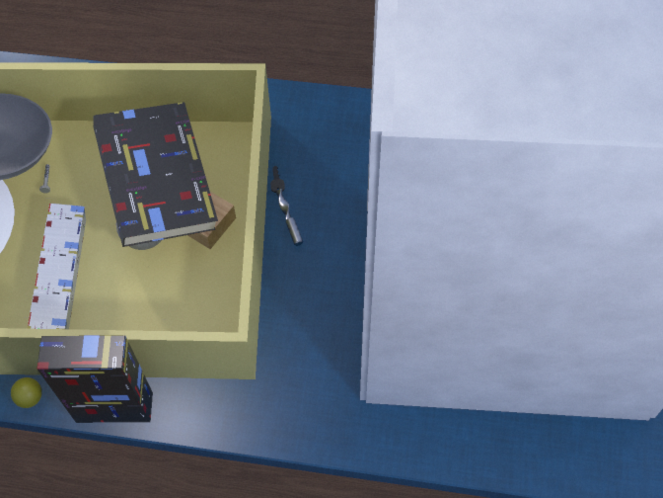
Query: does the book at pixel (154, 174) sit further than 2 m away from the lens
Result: no
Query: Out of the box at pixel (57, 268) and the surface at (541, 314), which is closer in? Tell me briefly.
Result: That's the surface at (541, 314).
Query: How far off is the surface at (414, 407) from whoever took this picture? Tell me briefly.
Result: Its depth is about 1.23 m.
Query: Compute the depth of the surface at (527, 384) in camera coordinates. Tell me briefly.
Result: 1.15 m.
